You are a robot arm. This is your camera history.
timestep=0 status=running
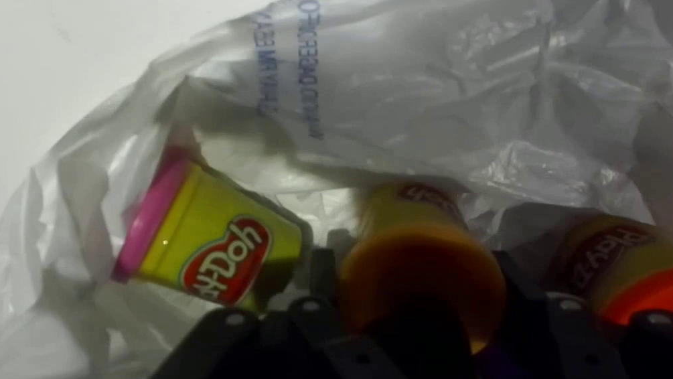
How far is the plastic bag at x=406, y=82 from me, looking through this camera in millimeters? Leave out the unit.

149

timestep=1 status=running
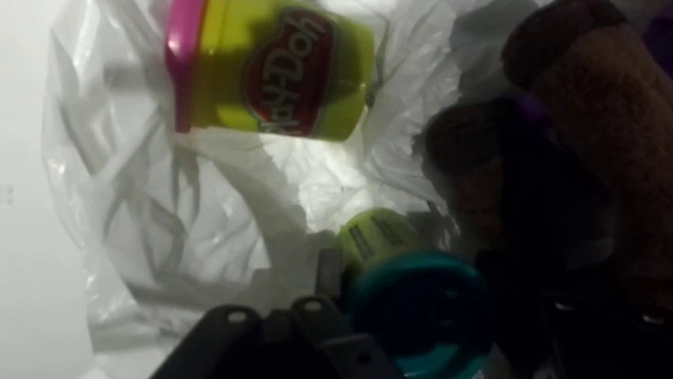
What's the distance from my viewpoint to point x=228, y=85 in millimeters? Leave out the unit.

129

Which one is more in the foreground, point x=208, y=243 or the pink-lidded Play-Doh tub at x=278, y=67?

pink-lidded Play-Doh tub at x=278, y=67

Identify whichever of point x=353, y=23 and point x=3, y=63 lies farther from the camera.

point x=3, y=63

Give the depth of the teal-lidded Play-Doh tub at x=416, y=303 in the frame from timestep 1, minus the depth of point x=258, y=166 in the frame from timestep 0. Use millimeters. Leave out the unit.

-36

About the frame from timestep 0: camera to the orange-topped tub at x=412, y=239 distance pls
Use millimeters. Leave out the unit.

140

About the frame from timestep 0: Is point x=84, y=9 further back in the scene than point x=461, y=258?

Yes

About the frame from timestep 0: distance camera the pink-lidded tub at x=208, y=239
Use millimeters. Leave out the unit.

155

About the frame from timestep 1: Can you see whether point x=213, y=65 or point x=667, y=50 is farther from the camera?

point x=667, y=50

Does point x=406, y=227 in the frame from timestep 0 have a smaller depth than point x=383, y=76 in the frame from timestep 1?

Yes

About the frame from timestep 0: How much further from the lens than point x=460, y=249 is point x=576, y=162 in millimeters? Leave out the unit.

30

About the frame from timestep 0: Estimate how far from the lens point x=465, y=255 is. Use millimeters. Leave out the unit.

139

